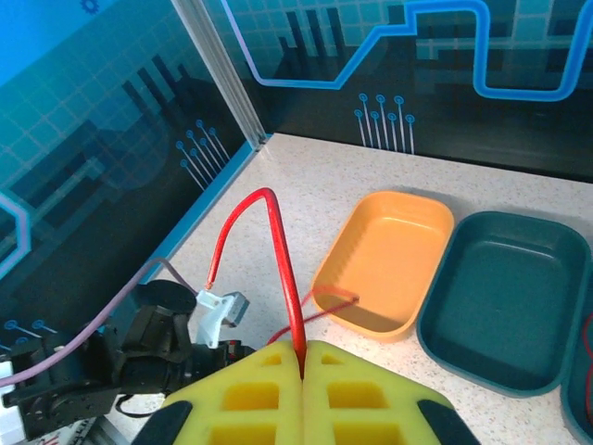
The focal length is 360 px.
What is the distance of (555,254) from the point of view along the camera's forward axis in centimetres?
51.4

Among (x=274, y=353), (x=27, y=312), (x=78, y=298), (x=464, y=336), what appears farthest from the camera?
(x=78, y=298)

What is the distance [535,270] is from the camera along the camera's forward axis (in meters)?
0.521

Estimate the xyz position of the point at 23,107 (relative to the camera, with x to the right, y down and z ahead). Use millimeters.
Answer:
(-431, -187, 564)

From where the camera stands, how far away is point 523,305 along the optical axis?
1.633ft

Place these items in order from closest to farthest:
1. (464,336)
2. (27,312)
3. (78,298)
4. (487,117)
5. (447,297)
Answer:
(464,336), (447,297), (487,117), (27,312), (78,298)

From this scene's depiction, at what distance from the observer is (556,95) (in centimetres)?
51.6

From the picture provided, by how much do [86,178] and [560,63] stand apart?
0.779 m

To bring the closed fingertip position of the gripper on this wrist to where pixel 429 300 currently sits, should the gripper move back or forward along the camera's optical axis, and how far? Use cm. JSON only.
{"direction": "forward", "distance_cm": 39.2}

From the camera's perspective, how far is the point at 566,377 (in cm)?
38.1

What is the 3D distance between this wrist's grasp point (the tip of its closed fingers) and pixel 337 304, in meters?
0.510

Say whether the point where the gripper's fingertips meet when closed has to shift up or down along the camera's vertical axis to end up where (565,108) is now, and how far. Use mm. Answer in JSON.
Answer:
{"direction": "up", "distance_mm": 206}

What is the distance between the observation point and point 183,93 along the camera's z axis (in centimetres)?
79.0

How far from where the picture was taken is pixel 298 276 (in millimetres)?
653

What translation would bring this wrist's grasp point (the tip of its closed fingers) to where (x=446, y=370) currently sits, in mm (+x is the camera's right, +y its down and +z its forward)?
(198, 159, 392)

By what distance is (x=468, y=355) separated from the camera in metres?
0.483

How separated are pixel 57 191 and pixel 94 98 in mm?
178

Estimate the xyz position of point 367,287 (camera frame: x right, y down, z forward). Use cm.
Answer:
(11.3, 10.0, 59.2)

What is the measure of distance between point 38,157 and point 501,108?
0.761 meters

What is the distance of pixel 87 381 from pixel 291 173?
592mm

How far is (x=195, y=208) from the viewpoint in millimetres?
877

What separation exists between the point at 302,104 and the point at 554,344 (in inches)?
25.09

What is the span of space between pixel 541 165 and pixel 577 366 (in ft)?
1.092

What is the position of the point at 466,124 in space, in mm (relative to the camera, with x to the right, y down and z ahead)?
(295, -177, 630)

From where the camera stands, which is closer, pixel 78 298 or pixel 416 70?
pixel 416 70

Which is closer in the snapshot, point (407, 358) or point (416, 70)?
point (407, 358)

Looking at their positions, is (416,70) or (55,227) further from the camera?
(55,227)
